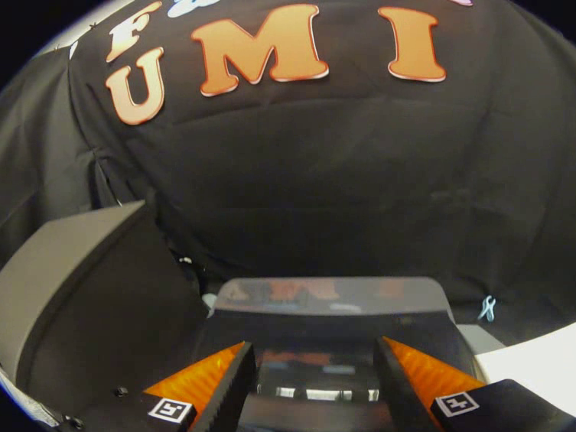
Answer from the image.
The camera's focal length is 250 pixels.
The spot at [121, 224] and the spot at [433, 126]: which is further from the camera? the spot at [433, 126]
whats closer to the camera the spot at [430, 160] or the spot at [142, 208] the spot at [142, 208]
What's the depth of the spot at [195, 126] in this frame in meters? 0.696 m
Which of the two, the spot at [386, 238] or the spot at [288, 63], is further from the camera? the spot at [386, 238]
